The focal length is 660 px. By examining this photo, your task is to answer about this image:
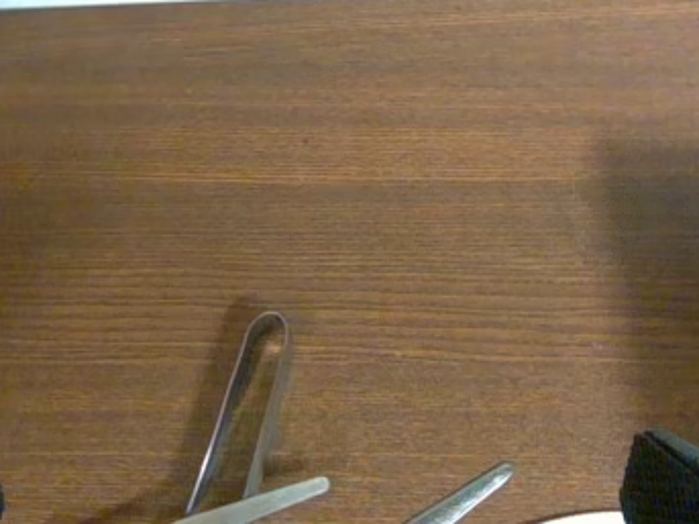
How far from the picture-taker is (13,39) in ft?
1.409

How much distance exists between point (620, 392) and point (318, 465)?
0.483 ft

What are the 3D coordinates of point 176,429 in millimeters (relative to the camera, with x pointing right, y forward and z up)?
(-84, 318, -80)

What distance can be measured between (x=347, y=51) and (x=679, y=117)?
0.202 m

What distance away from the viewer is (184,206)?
14.60 inches

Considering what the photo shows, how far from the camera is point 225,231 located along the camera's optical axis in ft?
1.194

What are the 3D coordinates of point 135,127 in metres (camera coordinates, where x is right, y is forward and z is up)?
(-0.131, 0.396, 0.082)

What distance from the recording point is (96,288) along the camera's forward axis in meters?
0.350

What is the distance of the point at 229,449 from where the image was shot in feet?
1.027

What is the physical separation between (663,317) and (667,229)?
5.1cm

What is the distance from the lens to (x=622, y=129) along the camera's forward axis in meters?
0.389

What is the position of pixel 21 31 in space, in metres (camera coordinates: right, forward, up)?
(-0.224, 0.433, 0.157)

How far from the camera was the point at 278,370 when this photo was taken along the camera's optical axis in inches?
12.97

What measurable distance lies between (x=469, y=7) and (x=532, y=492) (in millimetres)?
300

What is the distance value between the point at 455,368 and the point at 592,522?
88 mm

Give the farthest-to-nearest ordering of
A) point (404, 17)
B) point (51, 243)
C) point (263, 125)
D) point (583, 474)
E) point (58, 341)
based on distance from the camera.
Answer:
point (404, 17) > point (263, 125) > point (51, 243) > point (58, 341) > point (583, 474)

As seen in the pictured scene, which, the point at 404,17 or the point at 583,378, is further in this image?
the point at 404,17

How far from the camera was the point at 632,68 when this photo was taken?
40.8cm

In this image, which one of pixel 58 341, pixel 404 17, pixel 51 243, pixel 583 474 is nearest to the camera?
pixel 583 474

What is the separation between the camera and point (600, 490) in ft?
1.000

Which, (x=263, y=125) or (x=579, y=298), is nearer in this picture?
(x=579, y=298)
